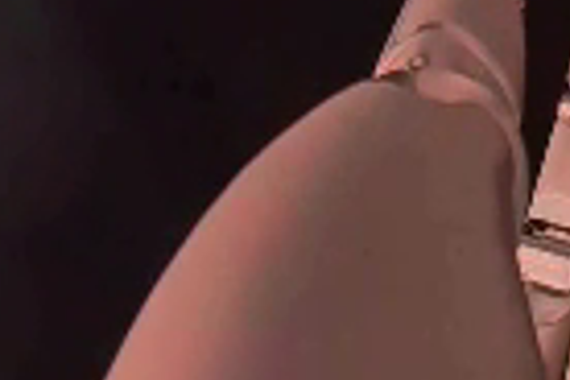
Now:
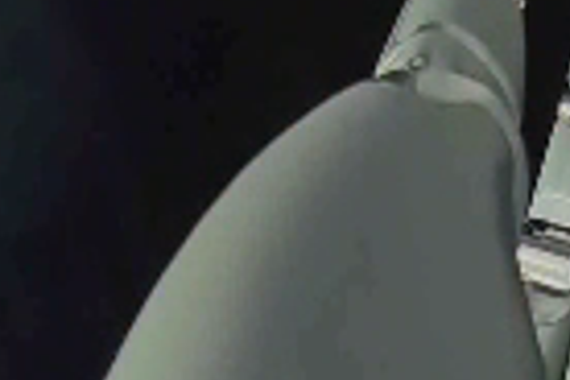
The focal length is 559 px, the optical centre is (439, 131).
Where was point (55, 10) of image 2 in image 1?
[68, 53]
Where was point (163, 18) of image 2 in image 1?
[176, 64]
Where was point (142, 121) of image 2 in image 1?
[156, 168]
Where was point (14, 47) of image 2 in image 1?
[27, 89]
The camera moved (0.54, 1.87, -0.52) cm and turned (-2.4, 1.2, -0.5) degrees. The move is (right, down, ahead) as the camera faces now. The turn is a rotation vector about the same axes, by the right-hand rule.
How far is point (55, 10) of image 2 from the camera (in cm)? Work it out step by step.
Same point in image 1: (68, 53)
Lens distortion: too large to triangulate
Depth ~ 76.9 cm
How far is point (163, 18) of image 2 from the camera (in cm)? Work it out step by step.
Same point in image 1: (176, 64)
Lens distortion: too large to triangulate
Depth ~ 72.9 cm
